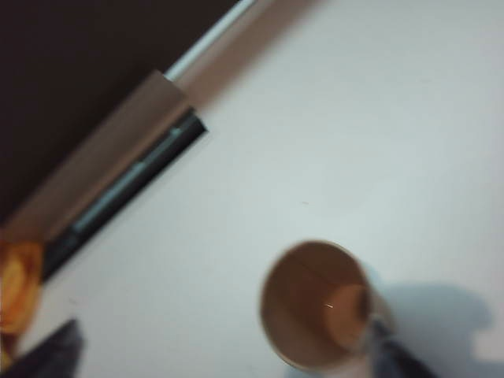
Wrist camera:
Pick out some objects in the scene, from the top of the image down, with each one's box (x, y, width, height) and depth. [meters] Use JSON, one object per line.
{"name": "black plastic strip", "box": [43, 112, 163, 170], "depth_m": 0.493}
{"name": "brown paper cup", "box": [261, 241, 119, 130], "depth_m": 0.284}
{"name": "orange cloth", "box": [0, 242, 43, 127], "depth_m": 0.529}

